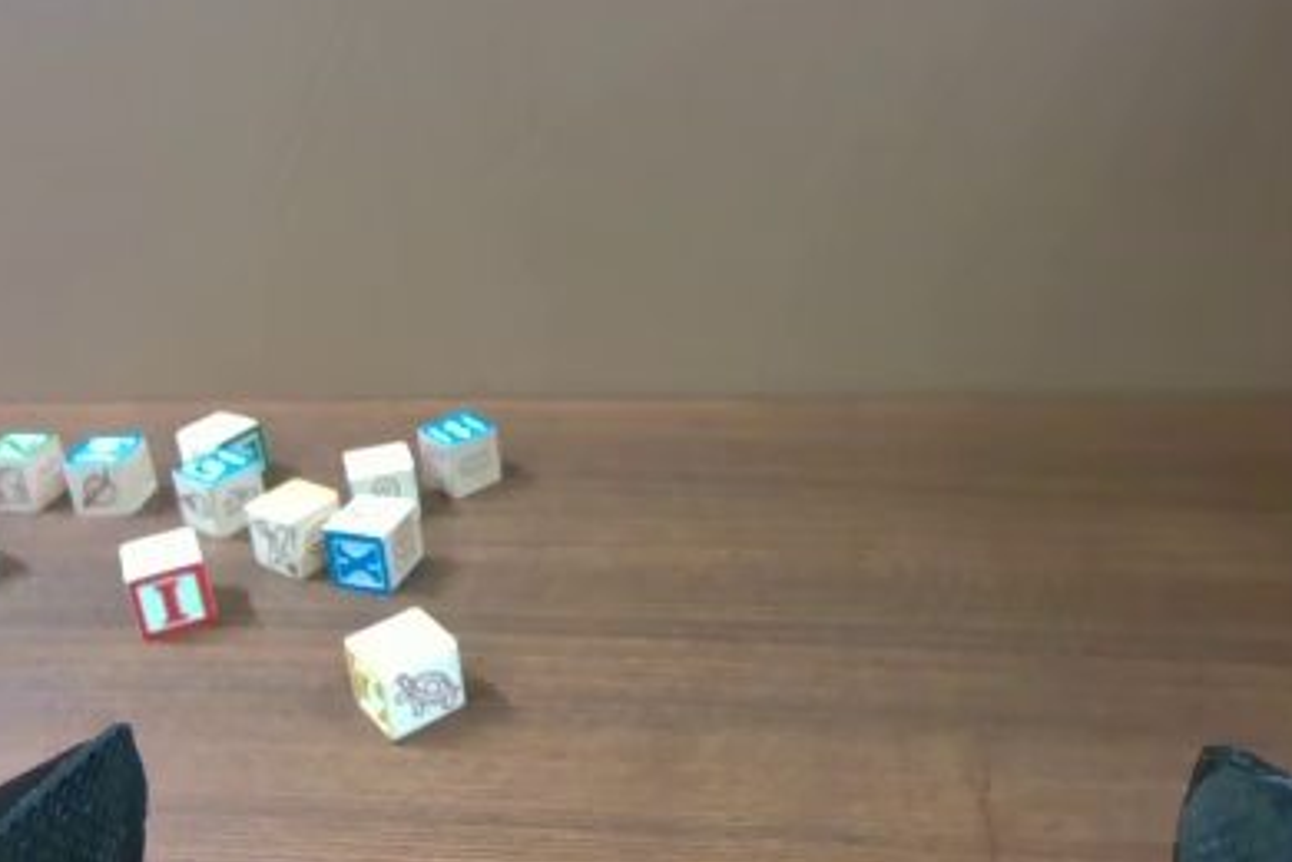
Question: Would turning the camera to the left make the green-faced cube located at [21, 482] drift toward the edge of the frame?
Answer: no

Question: Once the image is turned upside down by a half-turn rotation, is the cream cube located at [293, 508] on the left or right of the green-faced cube located at [21, 482]?
Answer: left

